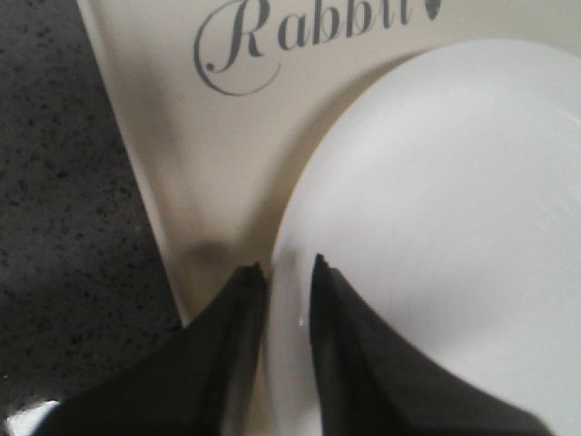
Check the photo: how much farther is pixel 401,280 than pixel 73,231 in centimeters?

2.3 cm

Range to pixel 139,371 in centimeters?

7.2 cm

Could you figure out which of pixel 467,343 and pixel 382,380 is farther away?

pixel 467,343

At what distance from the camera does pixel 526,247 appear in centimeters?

17.1 cm

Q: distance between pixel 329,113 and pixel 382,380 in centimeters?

10.1 cm

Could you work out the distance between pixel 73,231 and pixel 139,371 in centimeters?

7.4 cm

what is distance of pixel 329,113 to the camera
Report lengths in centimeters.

15.4 cm

